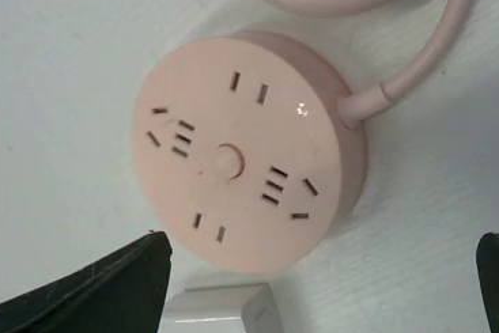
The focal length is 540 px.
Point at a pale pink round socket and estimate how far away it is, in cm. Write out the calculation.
Pixel: (252, 163)
Edge pixels: (208, 39), (293, 263)
Apparent size = √((293 − 208)² + (263 − 39)²) = 240 px
Physical size ≈ 9.5 cm
Depth = focal length × physical size ÷ apparent size = 540 × 9.5 ÷ 240 = 21.4 cm
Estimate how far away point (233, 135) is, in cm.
21.4
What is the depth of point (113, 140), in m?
0.274
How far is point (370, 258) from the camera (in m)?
0.239
